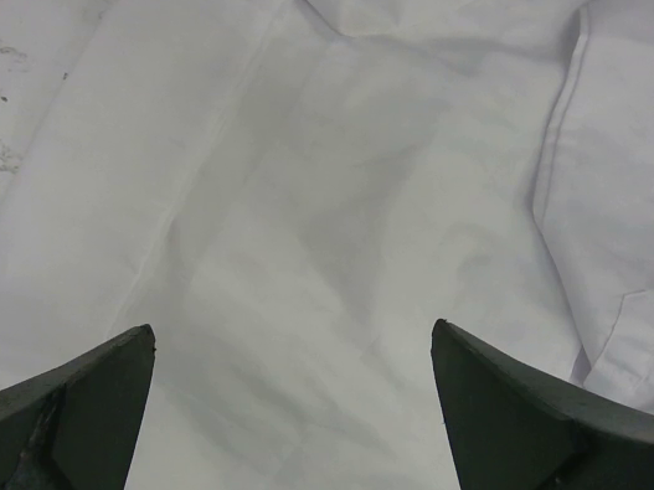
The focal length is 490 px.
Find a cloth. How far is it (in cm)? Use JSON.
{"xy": [257, 181], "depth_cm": 29.5}
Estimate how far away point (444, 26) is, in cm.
30.2
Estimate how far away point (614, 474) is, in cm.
6.3
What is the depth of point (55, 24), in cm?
29.4
